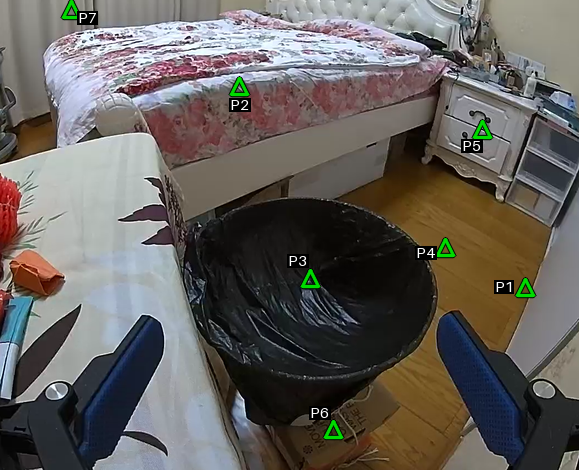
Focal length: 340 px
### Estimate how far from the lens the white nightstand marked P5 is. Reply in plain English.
The depth of the white nightstand marked P5 is 149.7cm.

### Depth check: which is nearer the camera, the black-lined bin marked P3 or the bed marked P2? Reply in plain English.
Between the black-lined bin marked P3 and the bed marked P2, the one more in the foreground is the black-lined bin.

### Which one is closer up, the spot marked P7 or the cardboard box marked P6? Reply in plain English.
In this photo, of the spot marked P7 and the cardboard box marked P6, the one closer to the camera is the cardboard box marked P6.

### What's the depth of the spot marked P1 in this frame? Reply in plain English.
The image puts the spot marked P1 at a depth of 110.1cm.

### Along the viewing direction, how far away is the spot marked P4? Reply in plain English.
Seen from the camera, the spot marked P4 lies at a depth of 127.6cm.

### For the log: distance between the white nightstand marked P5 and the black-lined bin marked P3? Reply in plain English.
The distance separating the white nightstand marked P5 and the black-lined bin marked P3 is roughly 154.1cm.

